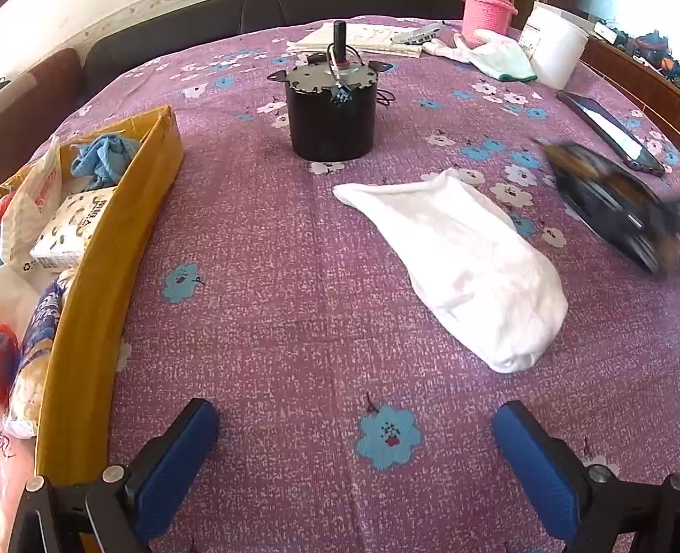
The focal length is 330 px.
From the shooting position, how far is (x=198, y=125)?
0.25 m

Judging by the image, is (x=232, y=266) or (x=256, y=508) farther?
(x=232, y=266)

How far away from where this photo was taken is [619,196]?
13.2cm

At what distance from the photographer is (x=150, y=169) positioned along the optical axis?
16.5 centimetres

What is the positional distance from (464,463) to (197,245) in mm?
157

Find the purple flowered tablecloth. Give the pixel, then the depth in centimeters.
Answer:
(278, 294), 14.0 centimeters

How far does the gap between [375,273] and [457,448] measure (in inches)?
3.17

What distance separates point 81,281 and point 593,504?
0.18 m

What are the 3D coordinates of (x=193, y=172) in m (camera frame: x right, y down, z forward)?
(-0.101, -0.074, 0.205)

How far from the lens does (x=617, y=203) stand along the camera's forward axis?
13.4 cm

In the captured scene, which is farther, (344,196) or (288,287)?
(344,196)

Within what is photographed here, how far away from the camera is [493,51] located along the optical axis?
31.4 cm

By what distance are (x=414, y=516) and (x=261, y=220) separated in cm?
15.1

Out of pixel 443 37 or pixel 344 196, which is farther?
pixel 443 37

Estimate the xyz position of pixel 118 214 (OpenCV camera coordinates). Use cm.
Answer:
(-10.8, -3.2, 13.2)

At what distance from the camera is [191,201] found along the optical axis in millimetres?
184

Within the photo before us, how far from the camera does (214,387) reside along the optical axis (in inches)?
4.55

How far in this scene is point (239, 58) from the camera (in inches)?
15.63
